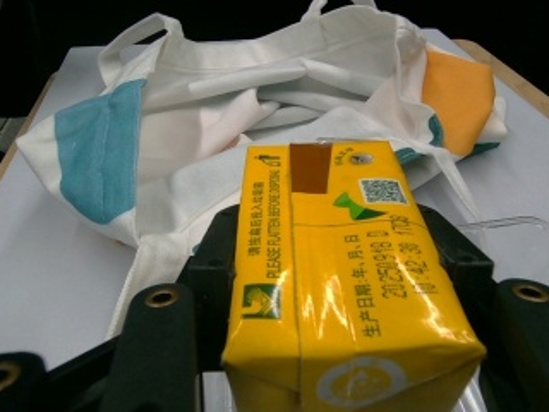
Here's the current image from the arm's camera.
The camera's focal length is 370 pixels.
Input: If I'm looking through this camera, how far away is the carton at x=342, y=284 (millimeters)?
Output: 65 mm
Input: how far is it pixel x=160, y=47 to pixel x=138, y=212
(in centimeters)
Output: 15.5 cm
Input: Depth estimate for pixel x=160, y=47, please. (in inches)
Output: 11.1 in
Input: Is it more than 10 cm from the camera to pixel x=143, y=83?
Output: yes
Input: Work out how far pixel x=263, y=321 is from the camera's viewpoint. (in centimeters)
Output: 6.1 cm
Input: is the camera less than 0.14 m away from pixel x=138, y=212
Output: no
